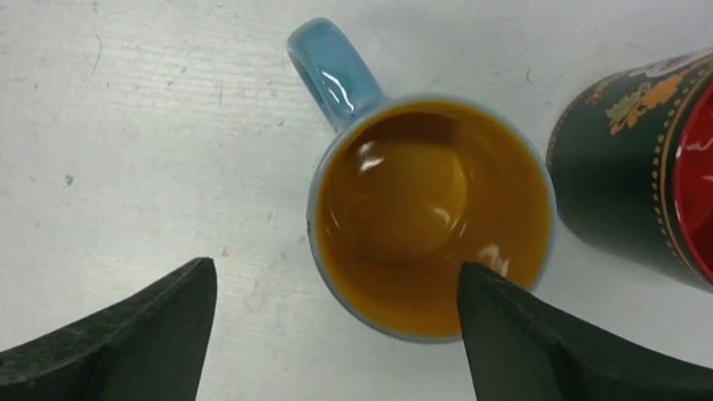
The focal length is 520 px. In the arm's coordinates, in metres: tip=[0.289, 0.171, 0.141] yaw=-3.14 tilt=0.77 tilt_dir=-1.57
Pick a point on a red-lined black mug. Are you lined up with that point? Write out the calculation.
Red-lined black mug: at (659, 155)
Going straight down, the gripper lands at: (336, 251)
Error right in the image ≈ 0.115 m
Error up in the image ≈ 0.034 m
Image right, in the arm's axes = (cos(yaw), sin(yaw)) = (cos(-3.14), sin(-3.14)) = (-1.000, -0.002)
Image up, in the arm's axes = (-sin(yaw), cos(yaw)) = (0.002, -1.000)
Move = error right × image right + error up × image up = 0.115 × (-1.000, -0.002) + 0.034 × (0.002, -1.000) = (-0.115, -0.034) m
New position = tip + move = (0.289, 0.171) + (-0.115, -0.034) = (0.174, 0.137) m
Length of the move = √((-0.115)² + (-0.034)²) = 0.120 m
Lined up (within 0.02 m)? 0.120 ≥ 0.02, so no
